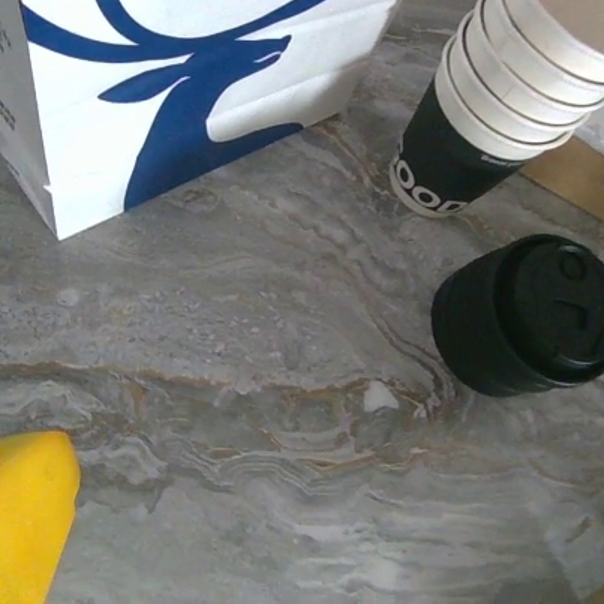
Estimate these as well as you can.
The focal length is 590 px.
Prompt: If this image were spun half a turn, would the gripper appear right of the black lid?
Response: Yes.

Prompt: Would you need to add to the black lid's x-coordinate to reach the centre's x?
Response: No.

